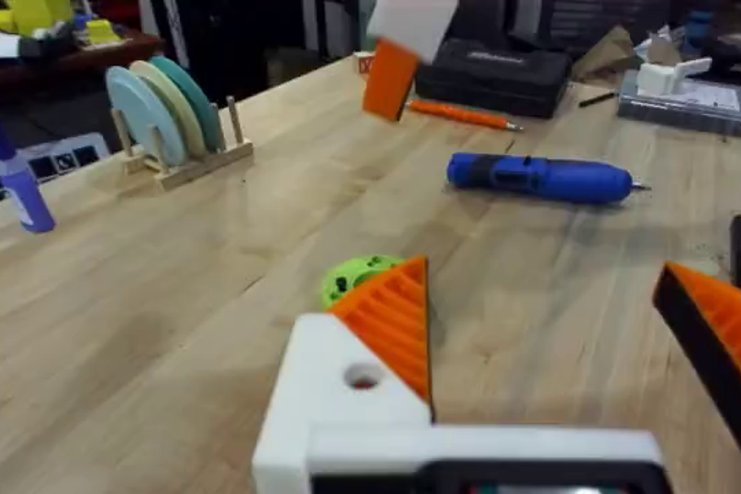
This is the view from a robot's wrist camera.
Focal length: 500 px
How wide does the blue screwdriver at (544, 174) measure? Answer: approx. 4.4 centimeters
Looking at this photo, what's the depth of the blue screwdriver at (544, 174)? Answer: approx. 55.2 centimeters
how long is the thing, the blue screwdriver at (544, 174) Answer: approx. 23.7 centimeters
